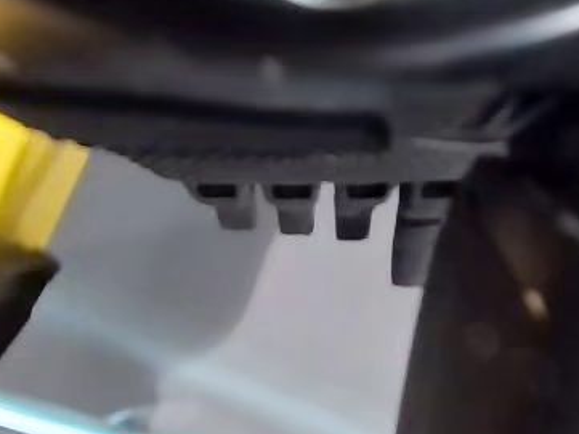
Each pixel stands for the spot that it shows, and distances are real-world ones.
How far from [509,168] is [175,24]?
39 millimetres

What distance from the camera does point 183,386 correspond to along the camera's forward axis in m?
0.627

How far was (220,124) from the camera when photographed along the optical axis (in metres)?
0.063

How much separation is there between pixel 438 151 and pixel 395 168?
0.045 ft

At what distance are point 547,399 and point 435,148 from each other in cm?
3.7

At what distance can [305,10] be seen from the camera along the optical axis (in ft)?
0.169

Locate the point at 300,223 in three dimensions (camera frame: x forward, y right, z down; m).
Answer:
(0.144, 0.004, 0.002)

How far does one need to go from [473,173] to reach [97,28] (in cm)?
4.5

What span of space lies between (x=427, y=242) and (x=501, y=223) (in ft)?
0.266

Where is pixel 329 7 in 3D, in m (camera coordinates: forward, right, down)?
(0.051, 0.004, -0.021)

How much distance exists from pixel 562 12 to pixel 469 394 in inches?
1.62

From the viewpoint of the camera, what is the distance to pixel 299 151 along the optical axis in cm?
7.1

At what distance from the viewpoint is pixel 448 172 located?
0.079 metres

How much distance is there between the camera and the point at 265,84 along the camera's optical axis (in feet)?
0.184

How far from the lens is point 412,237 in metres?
0.133

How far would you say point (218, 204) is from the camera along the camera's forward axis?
0.448 feet

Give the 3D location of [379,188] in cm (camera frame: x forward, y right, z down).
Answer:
(11.7, 2.2, -0.7)

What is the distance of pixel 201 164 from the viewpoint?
0.274 ft
